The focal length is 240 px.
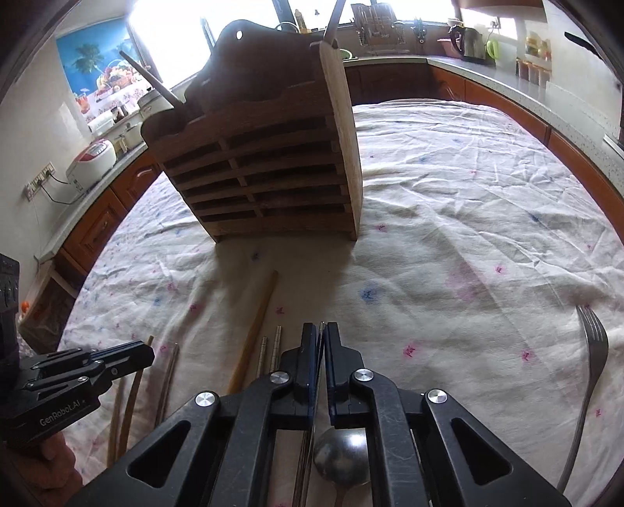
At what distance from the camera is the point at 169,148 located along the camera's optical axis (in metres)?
0.137

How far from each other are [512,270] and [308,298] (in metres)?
0.146

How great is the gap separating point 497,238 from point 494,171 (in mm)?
108

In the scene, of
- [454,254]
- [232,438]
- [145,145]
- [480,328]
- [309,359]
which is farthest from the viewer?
[145,145]

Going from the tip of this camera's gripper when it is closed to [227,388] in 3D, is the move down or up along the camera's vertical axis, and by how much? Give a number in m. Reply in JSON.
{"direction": "down", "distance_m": 0.039}

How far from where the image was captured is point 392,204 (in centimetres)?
19.3

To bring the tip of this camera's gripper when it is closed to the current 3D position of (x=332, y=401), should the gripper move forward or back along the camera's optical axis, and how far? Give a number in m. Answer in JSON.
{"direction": "back", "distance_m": 0.058}

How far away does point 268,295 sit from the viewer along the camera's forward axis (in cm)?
16.5

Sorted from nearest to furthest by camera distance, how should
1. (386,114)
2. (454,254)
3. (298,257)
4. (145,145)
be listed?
(454,254)
(298,257)
(386,114)
(145,145)

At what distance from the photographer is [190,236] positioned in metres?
0.240

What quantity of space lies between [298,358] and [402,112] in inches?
16.10

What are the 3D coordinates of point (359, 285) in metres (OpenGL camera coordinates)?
(0.028, -0.012, -0.154)

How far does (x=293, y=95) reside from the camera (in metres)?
0.100

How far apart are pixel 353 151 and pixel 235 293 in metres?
0.137

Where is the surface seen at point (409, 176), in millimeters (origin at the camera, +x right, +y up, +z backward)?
(90, 89, -211)

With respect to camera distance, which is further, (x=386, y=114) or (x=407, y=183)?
(x=386, y=114)

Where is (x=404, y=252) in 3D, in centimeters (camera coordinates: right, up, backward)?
(6.1, 1.0, -16.0)

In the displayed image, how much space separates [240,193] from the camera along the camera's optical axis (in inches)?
6.55

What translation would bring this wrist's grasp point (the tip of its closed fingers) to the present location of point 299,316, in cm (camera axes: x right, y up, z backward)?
(-1.2, 0.5, -2.1)

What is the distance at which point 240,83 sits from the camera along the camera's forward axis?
0.355 feet

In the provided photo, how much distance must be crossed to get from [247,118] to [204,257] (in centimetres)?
13.9

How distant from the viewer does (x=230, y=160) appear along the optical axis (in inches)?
5.60

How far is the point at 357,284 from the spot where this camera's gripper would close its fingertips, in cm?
4.4

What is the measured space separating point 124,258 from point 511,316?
0.432m

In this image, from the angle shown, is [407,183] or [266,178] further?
[407,183]

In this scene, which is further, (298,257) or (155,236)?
(155,236)

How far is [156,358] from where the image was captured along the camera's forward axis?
15.3cm
